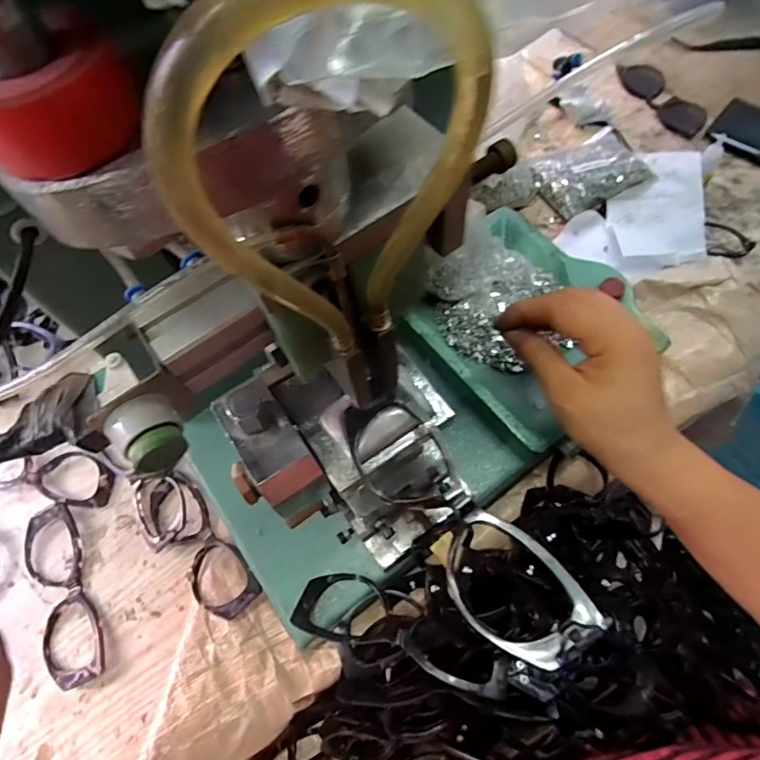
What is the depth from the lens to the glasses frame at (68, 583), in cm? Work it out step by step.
Edges: (46, 508), (82, 685)
Actual size across the line of sight ~ 15.4 cm
Size in the image = sqrt((82 - 46)**2 + (685 - 508)**2) = 181 px
Focal length ~ 500 px
Distance = focal length * actual size / size in the image = 500 * 15.4 / 181 = 42.5 cm
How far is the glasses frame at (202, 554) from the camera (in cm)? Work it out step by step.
Edges: (159, 479), (241, 614)
Actual size across the line of sight ~ 13.2 cm
Size in the image = sqrt((241 - 159)**2 + (614 - 479)**2) = 158 px
Distance = focal length * actual size / size in the image = 500 * 13.2 / 158 = 41.8 cm
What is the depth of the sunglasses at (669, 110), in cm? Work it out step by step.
Edges: (619, 64), (698, 132)
Actual size across the line of sight ~ 16.9 cm
Size in the image = sqrt((698 - 619)**2 + (132 - 64)**2) = 104 px
Distance = focal length * actual size / size in the image = 500 * 16.9 / 104 = 81.2 cm
